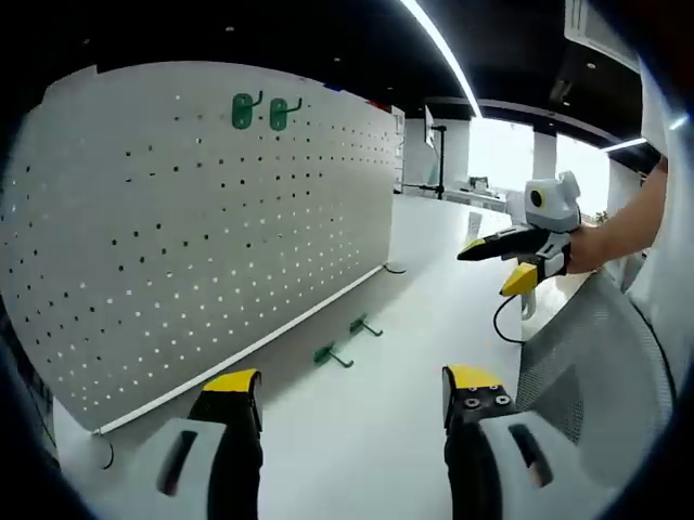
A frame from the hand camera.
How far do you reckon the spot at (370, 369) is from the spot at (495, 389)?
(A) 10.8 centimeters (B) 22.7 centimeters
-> B
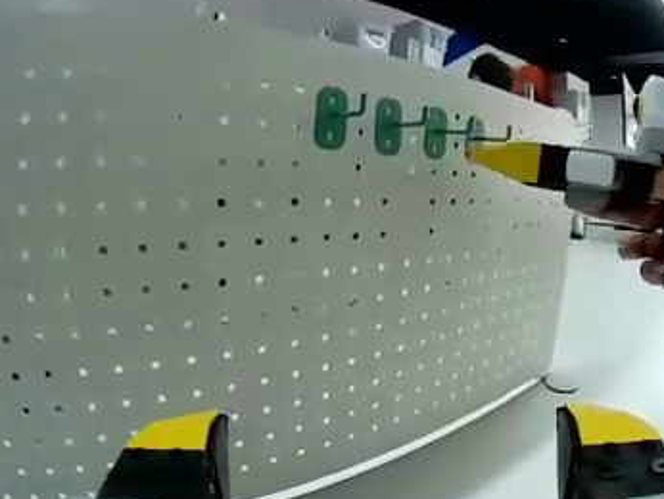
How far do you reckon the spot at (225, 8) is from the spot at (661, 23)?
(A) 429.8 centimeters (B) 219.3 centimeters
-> A
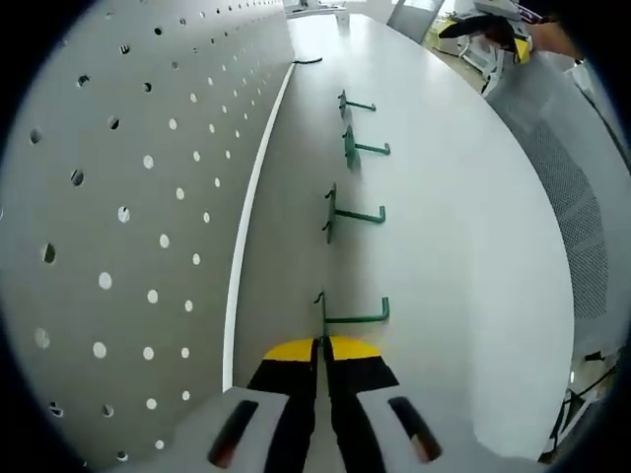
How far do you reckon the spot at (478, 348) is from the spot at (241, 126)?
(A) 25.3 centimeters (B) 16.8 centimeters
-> A
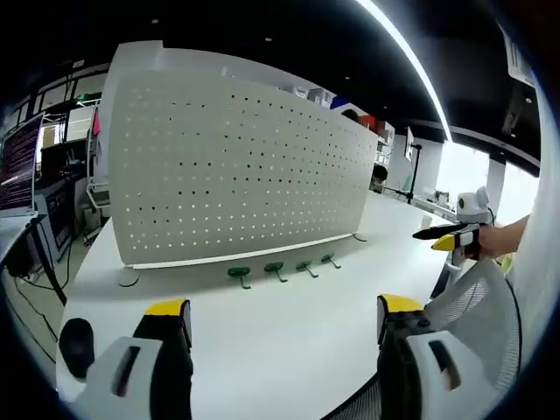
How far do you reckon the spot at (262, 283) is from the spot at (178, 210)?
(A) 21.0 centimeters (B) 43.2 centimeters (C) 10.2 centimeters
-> A
